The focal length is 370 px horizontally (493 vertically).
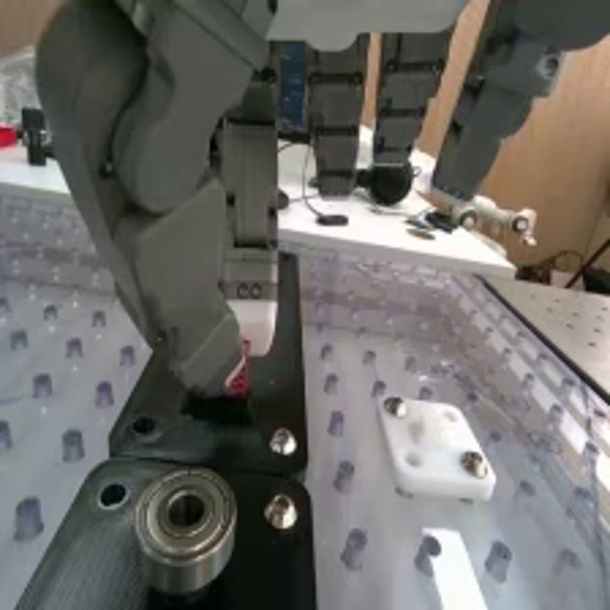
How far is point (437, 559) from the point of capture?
4.70 inches

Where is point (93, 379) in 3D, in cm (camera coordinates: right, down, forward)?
(-9.4, 2.5, 16.1)

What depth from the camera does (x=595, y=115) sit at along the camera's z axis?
98.18 inches

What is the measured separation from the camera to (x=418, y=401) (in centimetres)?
17.1

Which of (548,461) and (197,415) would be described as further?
(548,461)

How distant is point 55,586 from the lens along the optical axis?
8.8 centimetres

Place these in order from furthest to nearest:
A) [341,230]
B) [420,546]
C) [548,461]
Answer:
1. [341,230]
2. [548,461]
3. [420,546]

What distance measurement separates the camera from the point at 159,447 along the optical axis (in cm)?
12.6

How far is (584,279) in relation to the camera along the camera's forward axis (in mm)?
2171

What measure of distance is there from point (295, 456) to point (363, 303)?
154mm

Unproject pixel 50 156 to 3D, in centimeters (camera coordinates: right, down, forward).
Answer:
(-53.7, -23.0, 76.8)

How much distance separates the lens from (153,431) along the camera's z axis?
13.1cm

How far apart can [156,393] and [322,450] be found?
0.068 meters

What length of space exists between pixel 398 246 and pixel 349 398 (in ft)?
1.690

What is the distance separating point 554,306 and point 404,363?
0.214 meters

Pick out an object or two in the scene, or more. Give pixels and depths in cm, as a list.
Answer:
- metal bearing (186, 524): 9.6 cm
- long black plate (279, 477): 12.4 cm
- white block (431, 442): 15.1 cm

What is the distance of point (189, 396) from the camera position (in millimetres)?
144

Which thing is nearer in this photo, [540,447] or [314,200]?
[540,447]
